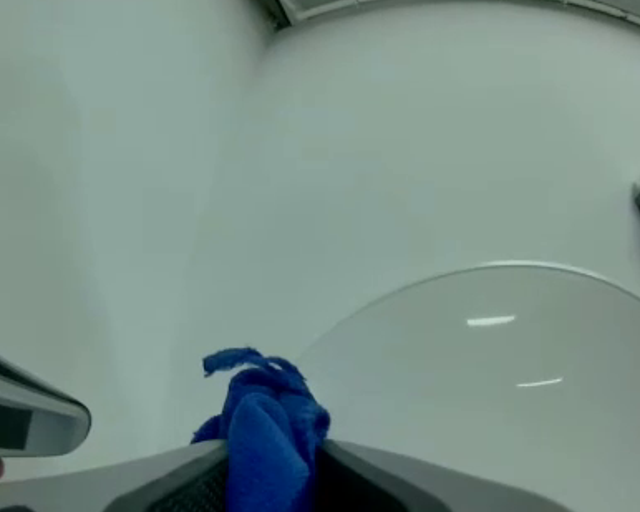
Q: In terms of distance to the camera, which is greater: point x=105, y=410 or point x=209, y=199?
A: Point x=209, y=199.
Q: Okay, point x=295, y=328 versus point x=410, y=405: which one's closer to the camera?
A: Point x=410, y=405.
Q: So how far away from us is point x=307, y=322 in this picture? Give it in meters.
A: Around 0.432 m.
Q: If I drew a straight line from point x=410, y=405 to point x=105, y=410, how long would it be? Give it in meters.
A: Around 0.552 m.
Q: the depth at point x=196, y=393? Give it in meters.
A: Around 0.420 m.
